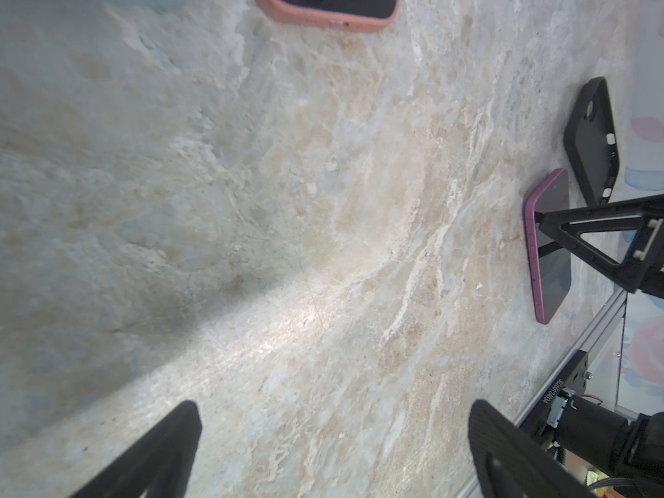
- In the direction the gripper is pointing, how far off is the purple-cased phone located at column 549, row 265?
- Approximately 18.8 cm.
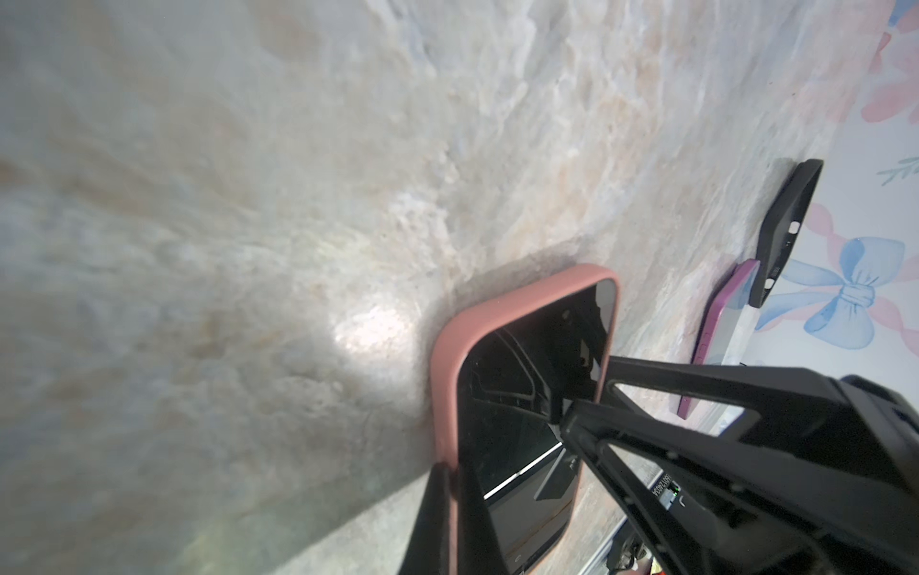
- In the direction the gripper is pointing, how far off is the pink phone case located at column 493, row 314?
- Approximately 1.2 cm.
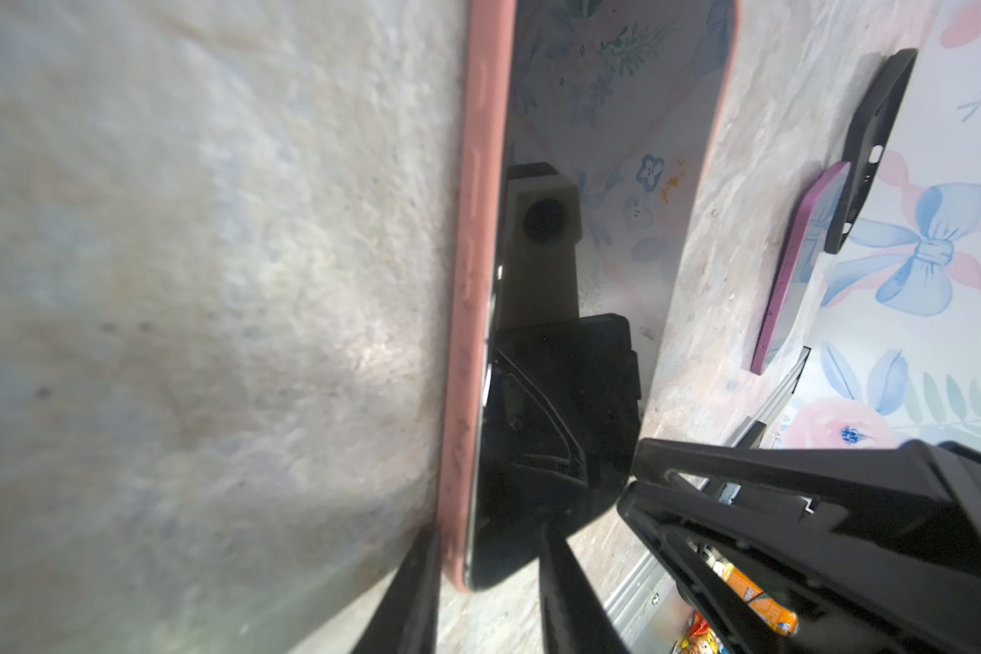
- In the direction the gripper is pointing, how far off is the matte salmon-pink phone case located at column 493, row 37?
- Approximately 1.3 cm.
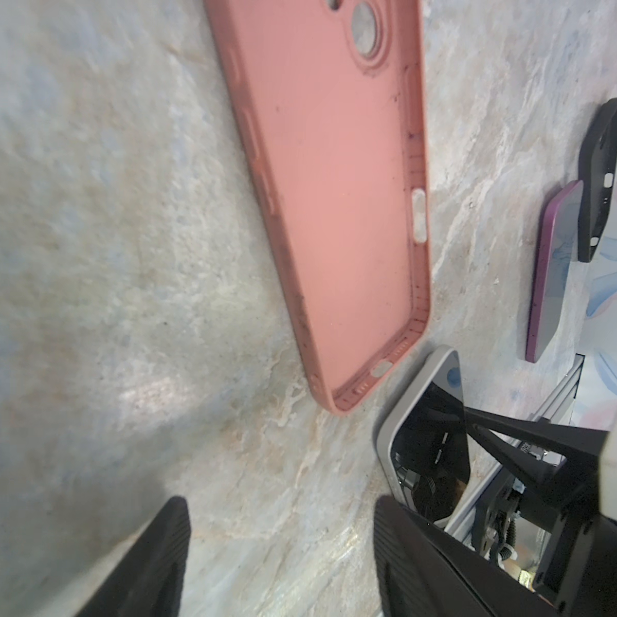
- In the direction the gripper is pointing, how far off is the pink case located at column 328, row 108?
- Approximately 6.3 cm.
